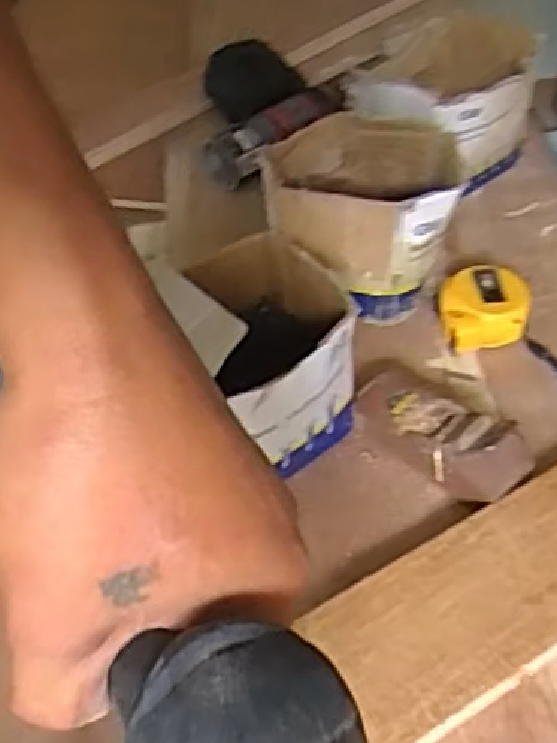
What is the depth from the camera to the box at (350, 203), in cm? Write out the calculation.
Opposite edges: (263, 190), (463, 190)
True size across the line of sight ≈ 14.8 cm
Size in the image = 463 - 263 = 200 px
Focal length ≈ 870 px
Depth = focal length × true size / size in the image = 870 × 14.8 / 200 = 64.4 cm
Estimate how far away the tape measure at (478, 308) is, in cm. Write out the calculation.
Opposite edges: (435, 307), (531, 307)
True size across the line of sight ≈ 6.7 cm
Size in the image = 531 - 435 = 96 px
Depth = focal length × true size / size in the image = 870 × 6.7 / 96 = 60.7 cm
